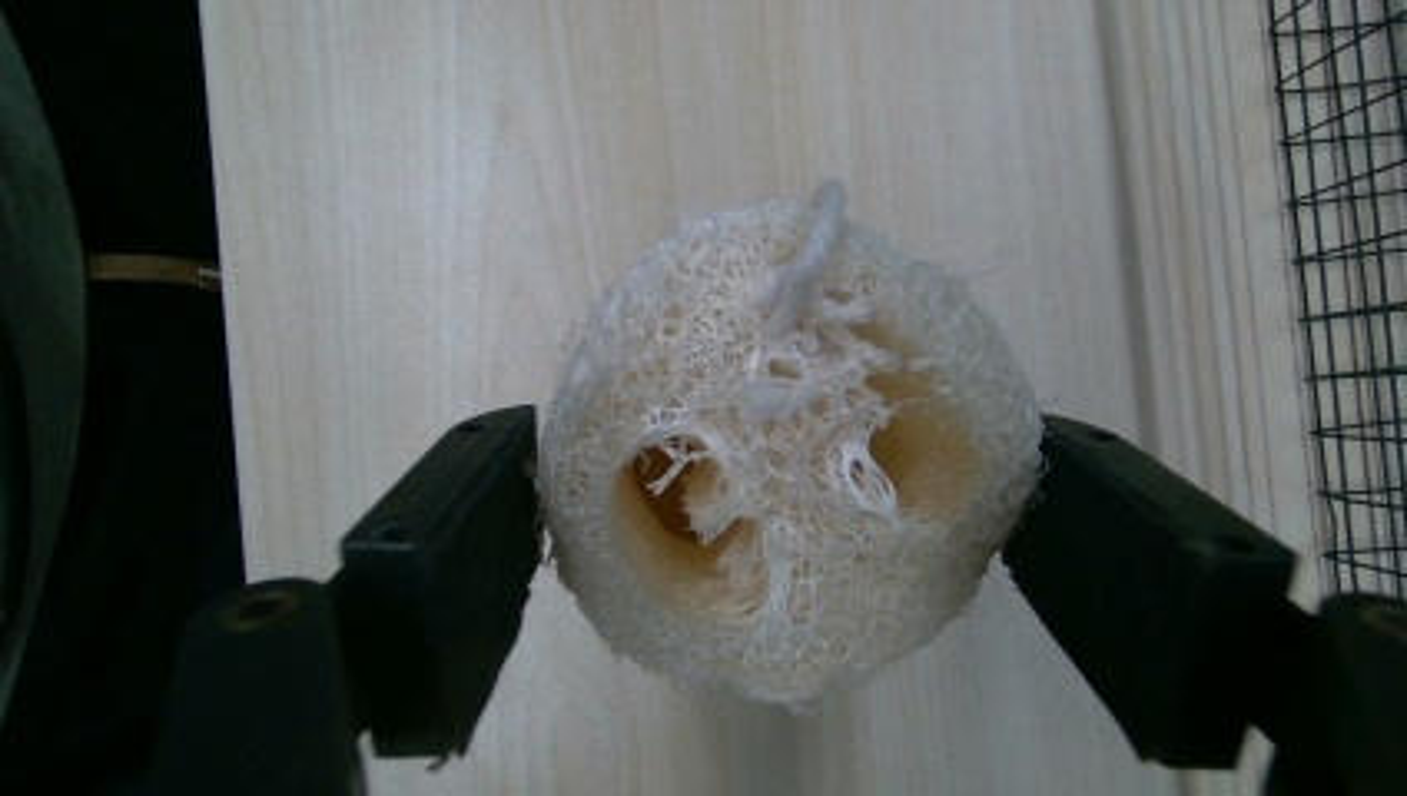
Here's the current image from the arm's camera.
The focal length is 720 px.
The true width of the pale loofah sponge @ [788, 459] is 2 in.
